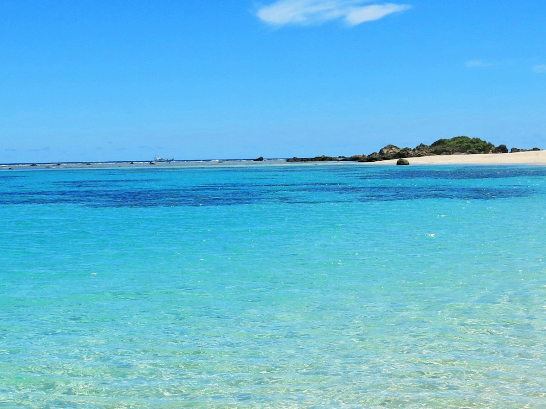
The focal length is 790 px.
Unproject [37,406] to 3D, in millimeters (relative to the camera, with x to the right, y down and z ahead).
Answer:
(-2461, 2108, 7946)

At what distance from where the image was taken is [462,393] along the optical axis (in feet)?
27.2

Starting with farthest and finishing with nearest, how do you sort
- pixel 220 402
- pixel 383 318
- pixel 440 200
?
pixel 440 200
pixel 383 318
pixel 220 402

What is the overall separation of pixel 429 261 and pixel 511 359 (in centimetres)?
1049

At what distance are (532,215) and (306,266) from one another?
725 inches

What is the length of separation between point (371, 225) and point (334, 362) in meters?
22.8

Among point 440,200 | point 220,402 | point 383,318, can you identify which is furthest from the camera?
point 440,200

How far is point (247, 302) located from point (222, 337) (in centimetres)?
305

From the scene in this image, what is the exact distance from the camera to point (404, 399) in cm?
811

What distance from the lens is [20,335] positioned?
11573 millimetres

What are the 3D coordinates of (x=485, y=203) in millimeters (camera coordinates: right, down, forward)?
(11519, 93, 44240)

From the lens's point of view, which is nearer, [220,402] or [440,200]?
[220,402]

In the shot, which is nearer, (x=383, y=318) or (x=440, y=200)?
(x=383, y=318)

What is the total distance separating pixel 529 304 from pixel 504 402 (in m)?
5.93

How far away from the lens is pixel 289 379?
29.5ft

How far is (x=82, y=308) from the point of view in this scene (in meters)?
13.9

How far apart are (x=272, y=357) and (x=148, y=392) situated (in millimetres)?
2165

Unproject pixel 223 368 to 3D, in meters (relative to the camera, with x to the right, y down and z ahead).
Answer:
(-0.61, 2.01, 9.51)

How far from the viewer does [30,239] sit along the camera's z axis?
1132 inches

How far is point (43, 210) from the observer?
155 feet

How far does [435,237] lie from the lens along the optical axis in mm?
26772

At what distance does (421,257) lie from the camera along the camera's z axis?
69.0 ft
